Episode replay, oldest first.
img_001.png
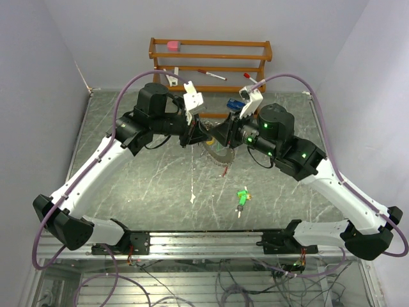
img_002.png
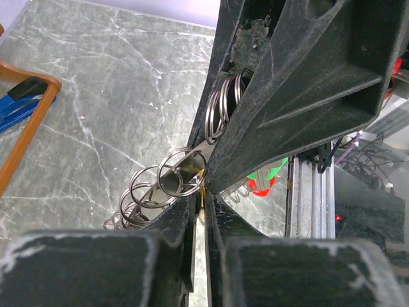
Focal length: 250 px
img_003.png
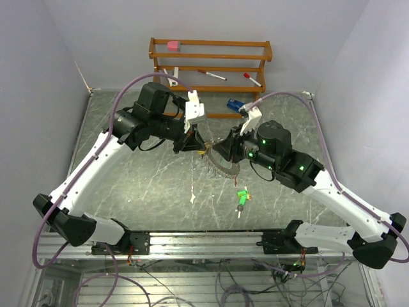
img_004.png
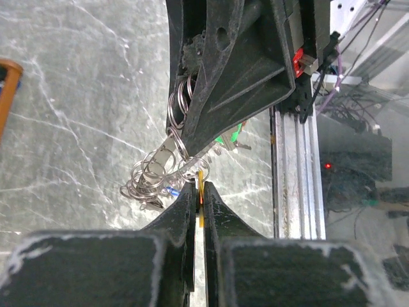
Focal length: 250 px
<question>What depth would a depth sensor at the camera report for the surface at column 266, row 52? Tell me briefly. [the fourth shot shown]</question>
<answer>I'd estimate 13.6 cm.</answer>
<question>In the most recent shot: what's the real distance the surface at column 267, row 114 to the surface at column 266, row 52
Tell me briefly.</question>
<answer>They're about 40.8 cm apart.</answer>
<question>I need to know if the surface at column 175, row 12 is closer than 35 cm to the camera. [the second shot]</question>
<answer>No</answer>
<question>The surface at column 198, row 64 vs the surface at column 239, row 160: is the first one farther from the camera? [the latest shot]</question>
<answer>No</answer>
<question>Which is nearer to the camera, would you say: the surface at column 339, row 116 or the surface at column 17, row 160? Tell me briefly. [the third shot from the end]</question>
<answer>The surface at column 339, row 116, by the look of it.</answer>
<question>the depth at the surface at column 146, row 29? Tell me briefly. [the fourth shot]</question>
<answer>That's 57.1 cm.</answer>
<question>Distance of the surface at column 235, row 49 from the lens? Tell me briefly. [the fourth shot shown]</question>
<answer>12.7 cm from the camera.</answer>
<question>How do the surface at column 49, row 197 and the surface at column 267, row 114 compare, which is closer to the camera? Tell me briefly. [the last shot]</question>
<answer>The surface at column 49, row 197 is in front.</answer>
